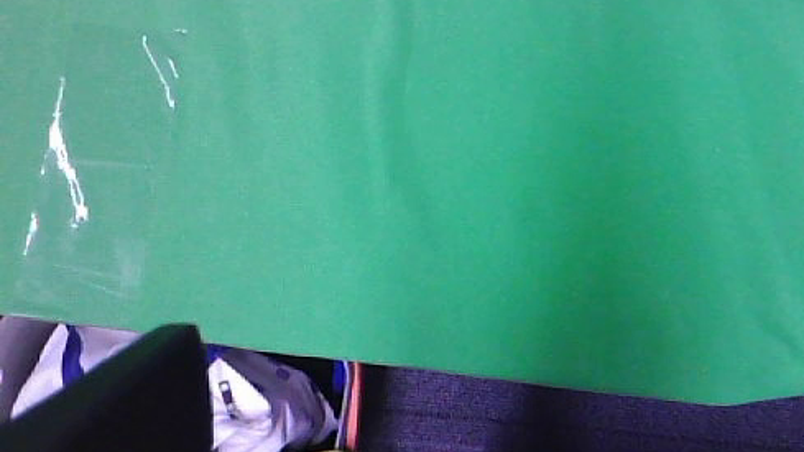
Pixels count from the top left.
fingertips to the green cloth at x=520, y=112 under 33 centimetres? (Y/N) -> Y
